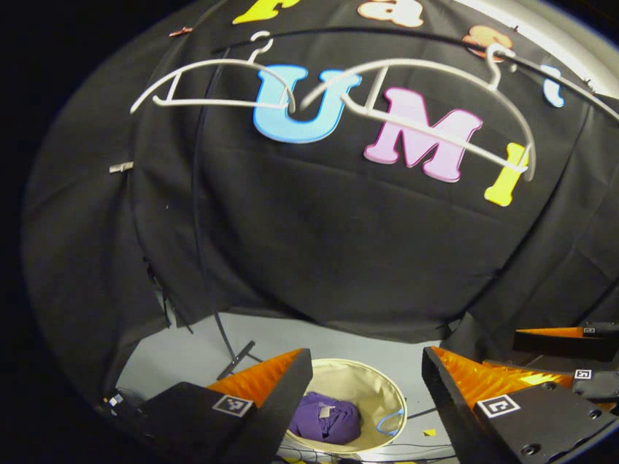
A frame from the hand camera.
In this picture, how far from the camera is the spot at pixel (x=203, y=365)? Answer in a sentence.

The distance between the camera and the spot at pixel (x=203, y=365) comes out to 0.987 m.

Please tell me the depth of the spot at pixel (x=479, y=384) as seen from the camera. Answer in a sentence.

From the viewpoint of this photo, the spot at pixel (x=479, y=384) is 0.062 m away.

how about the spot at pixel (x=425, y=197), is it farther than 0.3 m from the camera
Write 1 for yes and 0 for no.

1

